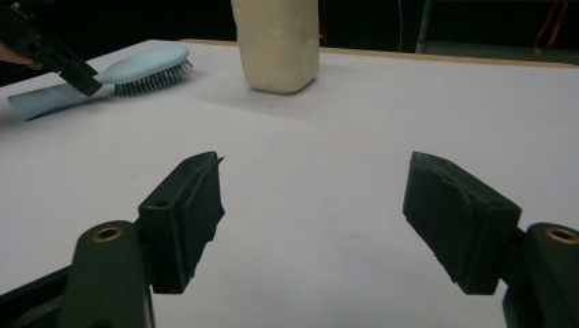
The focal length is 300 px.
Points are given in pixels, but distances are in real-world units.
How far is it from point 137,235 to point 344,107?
284 millimetres

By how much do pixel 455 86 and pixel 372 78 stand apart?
3.85 inches

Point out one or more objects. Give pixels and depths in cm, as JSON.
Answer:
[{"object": "brush", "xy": [146, 64], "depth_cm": 38.4}]

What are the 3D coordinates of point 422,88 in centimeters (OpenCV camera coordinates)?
(15.8, -8.9, 34.9)

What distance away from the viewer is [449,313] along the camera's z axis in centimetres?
13.9

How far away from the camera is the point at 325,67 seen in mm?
434

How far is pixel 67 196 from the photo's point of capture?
9.20 inches

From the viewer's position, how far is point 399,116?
29.7cm

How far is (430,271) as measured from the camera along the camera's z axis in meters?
0.157

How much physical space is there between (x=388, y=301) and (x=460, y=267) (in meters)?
0.080

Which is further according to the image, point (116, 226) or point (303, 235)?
point (303, 235)

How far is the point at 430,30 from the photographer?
1439mm

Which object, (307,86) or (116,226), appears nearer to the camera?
(116,226)

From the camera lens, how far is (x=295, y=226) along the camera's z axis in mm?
191

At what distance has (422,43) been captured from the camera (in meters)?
1.467

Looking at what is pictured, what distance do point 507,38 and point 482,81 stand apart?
131.6 centimetres

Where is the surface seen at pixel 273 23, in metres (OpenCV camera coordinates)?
(-0.016, -0.146, 0.310)

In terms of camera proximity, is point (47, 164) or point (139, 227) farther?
point (47, 164)
